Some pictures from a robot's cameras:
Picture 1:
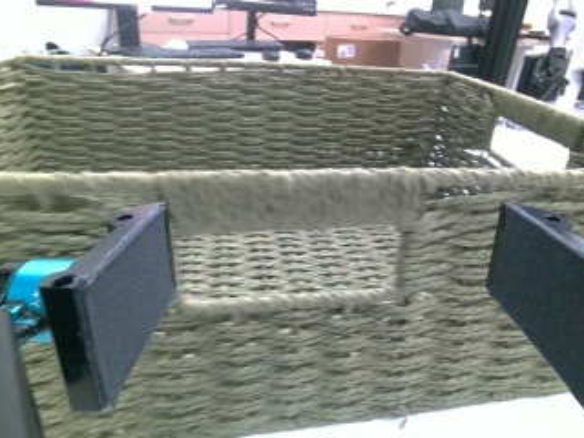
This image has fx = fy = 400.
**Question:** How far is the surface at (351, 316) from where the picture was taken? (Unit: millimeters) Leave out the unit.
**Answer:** 168

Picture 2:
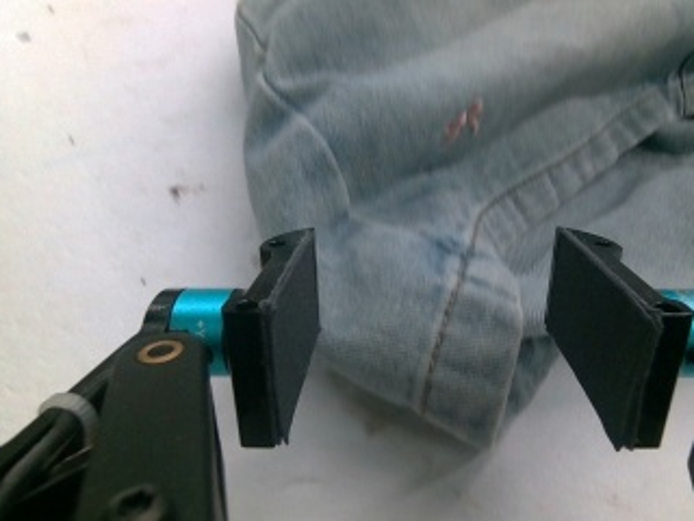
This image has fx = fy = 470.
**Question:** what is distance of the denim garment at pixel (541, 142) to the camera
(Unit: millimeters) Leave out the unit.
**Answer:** 175

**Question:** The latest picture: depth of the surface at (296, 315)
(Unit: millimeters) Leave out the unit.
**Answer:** 89

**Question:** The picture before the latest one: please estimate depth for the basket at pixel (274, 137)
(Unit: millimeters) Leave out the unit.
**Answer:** 365

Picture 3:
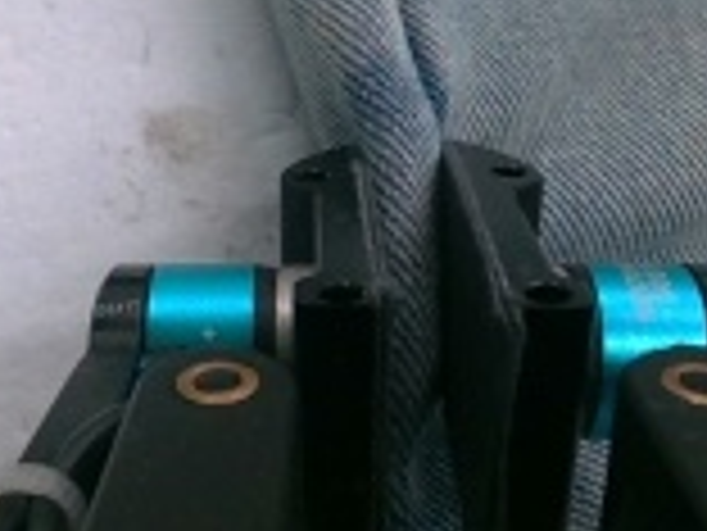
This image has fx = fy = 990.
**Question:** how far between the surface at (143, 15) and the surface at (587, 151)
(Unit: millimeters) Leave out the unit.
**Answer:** 61

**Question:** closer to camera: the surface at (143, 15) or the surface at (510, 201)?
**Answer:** surface at (510, 201)

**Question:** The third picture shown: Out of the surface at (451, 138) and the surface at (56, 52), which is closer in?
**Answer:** surface at (451, 138)

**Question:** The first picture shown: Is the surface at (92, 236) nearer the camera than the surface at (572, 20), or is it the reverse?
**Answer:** surface at (92, 236)

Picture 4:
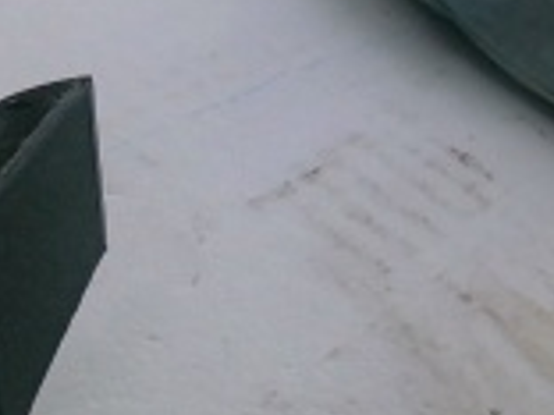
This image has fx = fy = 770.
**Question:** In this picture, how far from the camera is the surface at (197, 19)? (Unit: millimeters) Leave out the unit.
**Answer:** 270

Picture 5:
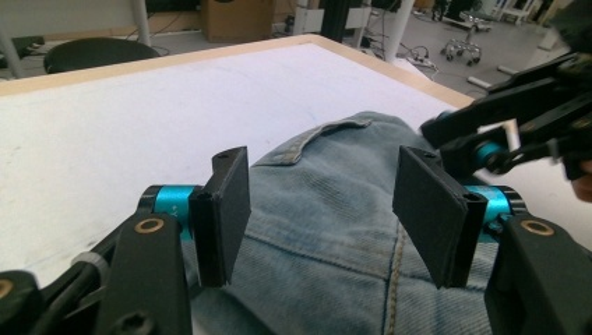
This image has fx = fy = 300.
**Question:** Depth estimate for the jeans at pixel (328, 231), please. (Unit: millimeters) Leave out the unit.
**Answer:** 143

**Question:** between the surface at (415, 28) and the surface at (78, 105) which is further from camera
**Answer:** surface at (415, 28)

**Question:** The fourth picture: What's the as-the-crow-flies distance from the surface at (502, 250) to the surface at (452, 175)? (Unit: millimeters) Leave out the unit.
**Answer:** 30

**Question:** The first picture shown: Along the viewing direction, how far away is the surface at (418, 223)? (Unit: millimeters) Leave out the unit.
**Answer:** 154

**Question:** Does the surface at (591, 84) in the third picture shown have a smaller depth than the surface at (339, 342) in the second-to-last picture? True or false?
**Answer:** True.

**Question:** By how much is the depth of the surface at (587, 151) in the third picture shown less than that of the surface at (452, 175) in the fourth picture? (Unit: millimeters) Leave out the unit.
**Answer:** 120

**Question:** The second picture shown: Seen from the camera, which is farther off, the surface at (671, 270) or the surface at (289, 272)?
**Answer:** surface at (671, 270)

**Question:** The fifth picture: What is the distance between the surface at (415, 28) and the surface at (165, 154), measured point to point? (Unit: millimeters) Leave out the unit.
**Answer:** 4020

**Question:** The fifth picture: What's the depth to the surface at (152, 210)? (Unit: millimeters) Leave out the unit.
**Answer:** 79

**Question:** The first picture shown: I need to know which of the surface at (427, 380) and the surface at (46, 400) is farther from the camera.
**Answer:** surface at (427, 380)

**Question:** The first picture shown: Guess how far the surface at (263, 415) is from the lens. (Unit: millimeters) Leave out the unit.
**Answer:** 183

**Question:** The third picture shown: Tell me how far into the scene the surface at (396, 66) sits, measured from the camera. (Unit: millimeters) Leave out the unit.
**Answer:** 101

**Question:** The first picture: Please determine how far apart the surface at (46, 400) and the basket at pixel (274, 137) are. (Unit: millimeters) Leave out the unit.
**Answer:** 266

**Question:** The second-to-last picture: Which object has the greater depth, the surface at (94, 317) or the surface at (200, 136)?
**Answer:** surface at (200, 136)

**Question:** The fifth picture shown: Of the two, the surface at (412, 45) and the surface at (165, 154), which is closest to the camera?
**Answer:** surface at (165, 154)

